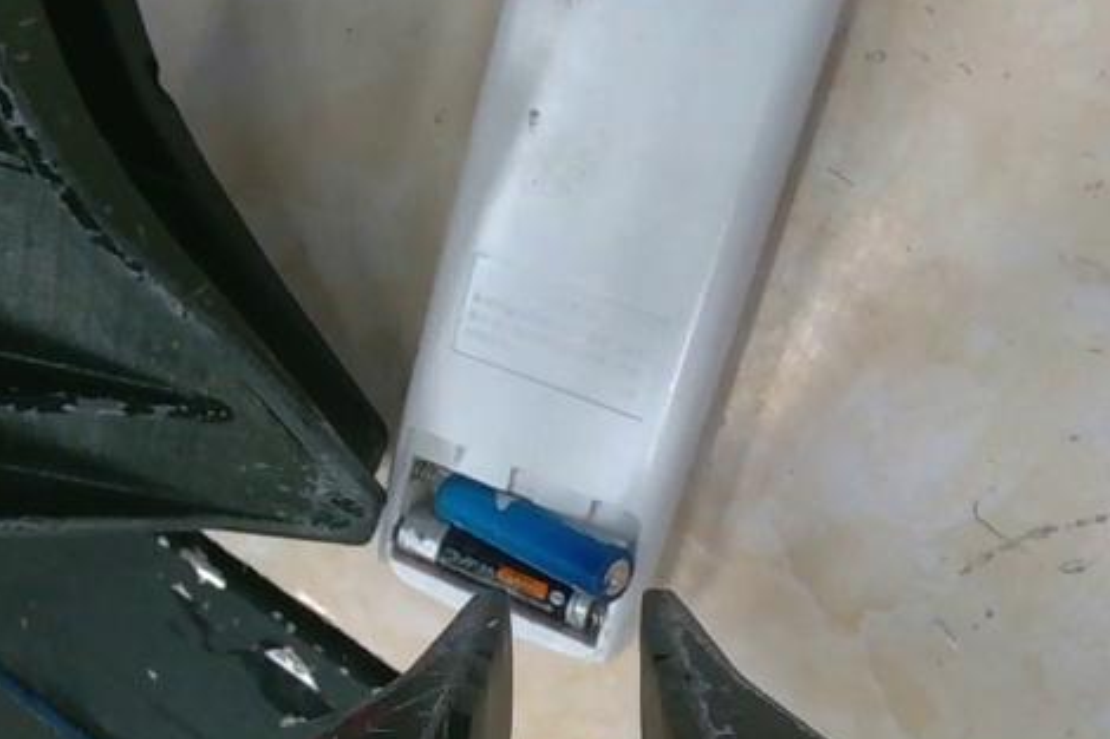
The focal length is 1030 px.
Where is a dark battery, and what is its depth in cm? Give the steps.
Pixel: (440, 544)
Endpoints: (401, 524), (599, 623)
Apparent size = √((599 - 401)² + (623 - 524)²) = 221 px
Actual size ≈ 4.4 cm
Depth = focal length · actual size / apparent size = 1030 · 4.4 / 221 = 20.5 cm
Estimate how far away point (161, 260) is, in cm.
15.0
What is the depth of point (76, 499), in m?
0.169
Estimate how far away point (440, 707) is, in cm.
9.8
